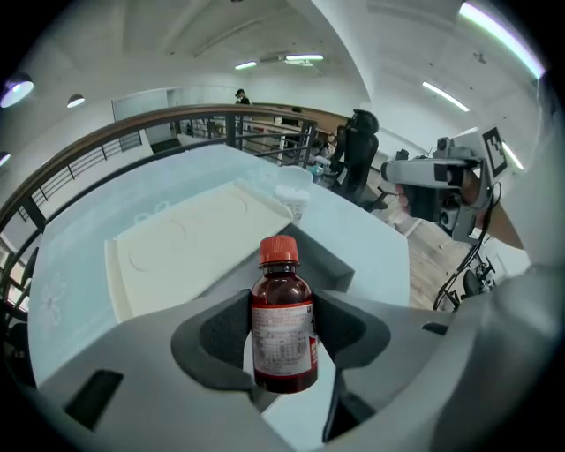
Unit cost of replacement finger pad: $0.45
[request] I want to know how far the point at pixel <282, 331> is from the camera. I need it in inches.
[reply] 2.8 inches
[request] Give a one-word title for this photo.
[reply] Grasp
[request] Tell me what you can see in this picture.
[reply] A brown bottle with a red cap is between the gripper's dark fingers, above a pale blue table with a cream tray and a grey box, in a bright room with a railing and an office chair.
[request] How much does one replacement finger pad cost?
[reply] $0.45 each
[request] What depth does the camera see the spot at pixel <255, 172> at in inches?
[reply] 18.6 inches
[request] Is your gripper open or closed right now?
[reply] It is partly closed, with its fingers on either side of an object.
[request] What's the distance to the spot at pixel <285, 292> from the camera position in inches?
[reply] 3.1 inches
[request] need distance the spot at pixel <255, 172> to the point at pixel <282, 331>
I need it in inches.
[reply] 19.3 inches
